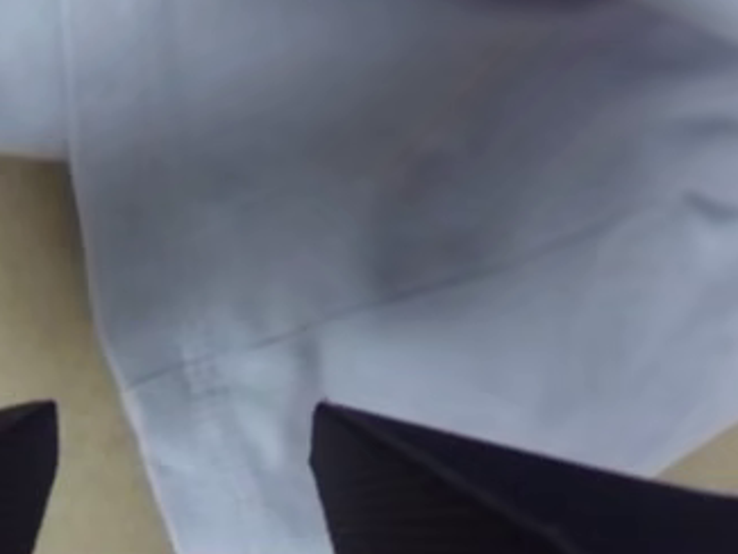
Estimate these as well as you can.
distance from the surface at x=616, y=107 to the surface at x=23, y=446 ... 6.7 inches
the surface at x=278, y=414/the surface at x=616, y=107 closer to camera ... the surface at x=278, y=414
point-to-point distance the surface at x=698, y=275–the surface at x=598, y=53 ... 2.9 inches
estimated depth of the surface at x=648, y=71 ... 8.2 inches
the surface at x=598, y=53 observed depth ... 7.8 inches
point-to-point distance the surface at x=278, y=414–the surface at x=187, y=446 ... 0.8 inches
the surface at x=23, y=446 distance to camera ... 3.4 inches
